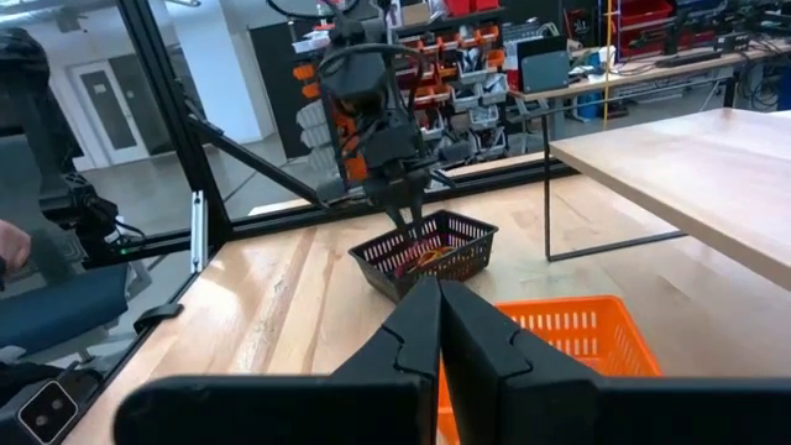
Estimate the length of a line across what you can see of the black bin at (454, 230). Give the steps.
Physical size ≈ 17.0 cm
Edges: (367, 281), (494, 226)
Size in pixels = √((494 - 367)² + (281 - 226)²) = 138 px
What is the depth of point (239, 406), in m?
0.034
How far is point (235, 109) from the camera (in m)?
3.852
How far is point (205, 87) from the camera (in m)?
3.774
